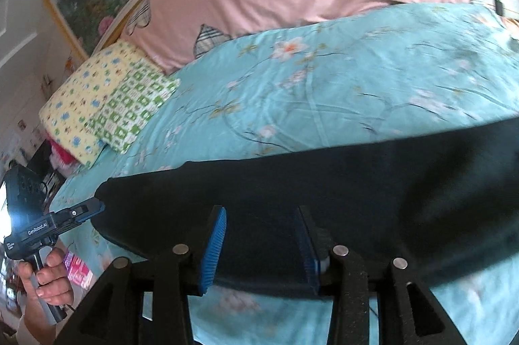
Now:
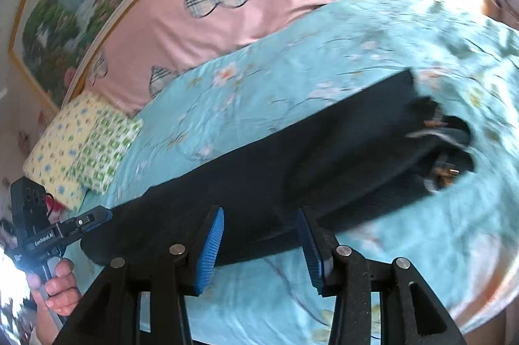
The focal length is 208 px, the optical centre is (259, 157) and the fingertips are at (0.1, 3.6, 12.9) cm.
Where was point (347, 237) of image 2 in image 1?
[458, 286]
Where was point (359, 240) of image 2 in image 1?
[466, 290]
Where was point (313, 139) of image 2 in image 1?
[439, 164]
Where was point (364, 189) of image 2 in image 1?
[493, 239]
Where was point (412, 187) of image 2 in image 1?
[513, 242]
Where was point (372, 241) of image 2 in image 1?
[476, 292]
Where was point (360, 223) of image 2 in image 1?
[473, 272]
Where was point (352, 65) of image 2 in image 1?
[450, 81]
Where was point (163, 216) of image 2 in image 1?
[202, 202]
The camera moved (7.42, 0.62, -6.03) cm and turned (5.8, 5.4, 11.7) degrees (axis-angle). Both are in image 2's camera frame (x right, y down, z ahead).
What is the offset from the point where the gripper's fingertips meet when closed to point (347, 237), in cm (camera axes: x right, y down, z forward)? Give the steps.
Match in image 1: (458, 286)
Lens distortion: too large to triangulate
Depth by eye: about 12.8 cm
Right of the camera: about 6.2 cm
Down from the camera: about 5.6 cm
From the fingertips = (right, down, depth) - fingertips = (6.2, 5.6, 12.8) - (0.1, 3.6, 12.9) = (6.1, 2.0, -0.1) cm
Would the fingertips close on that exact spot? no
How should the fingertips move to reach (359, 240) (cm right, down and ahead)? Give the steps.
Match in image 1: (466, 290)
Lens distortion: too large to triangulate
Depth by eye: about 12.3 cm
Right of the camera: about 6.9 cm
Down from the camera: about 5.7 cm
From the fingertips = (right, down, depth) - fingertips = (6.9, 5.7, 12.3) - (0.1, 3.6, 12.9) = (6.8, 2.1, -0.6) cm
Would the fingertips close on that exact spot? no
